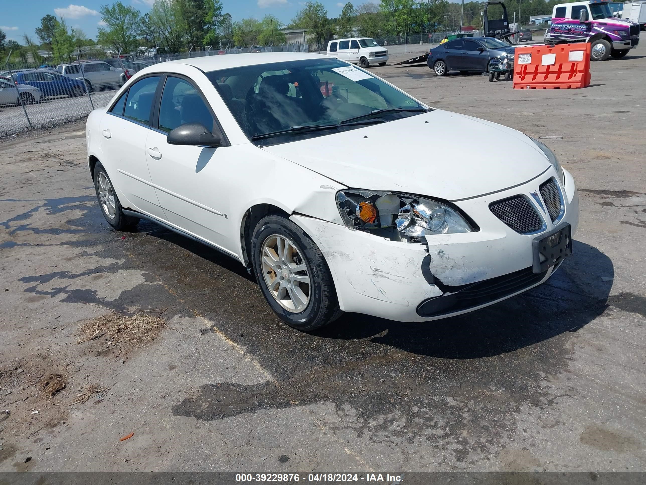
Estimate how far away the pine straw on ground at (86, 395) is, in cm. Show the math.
Edges: (69, 404), (104, 386)
Physical size ≈ 23.2 cm
Apparent size = √((104 - 69)² + (404 - 386)²) = 39 px
Focal length ≈ 540 px
Distance from the camera = focal length × physical size / apparent size = 540 × 23.2 / 39 = 321.2 cm
